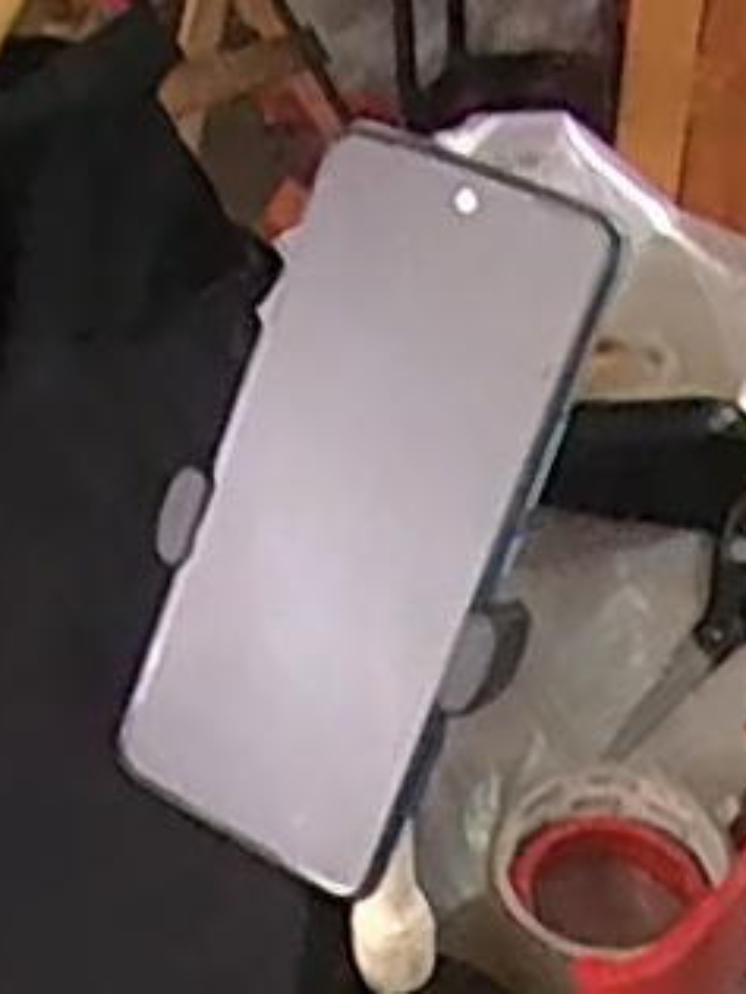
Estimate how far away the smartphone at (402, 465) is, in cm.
42.7
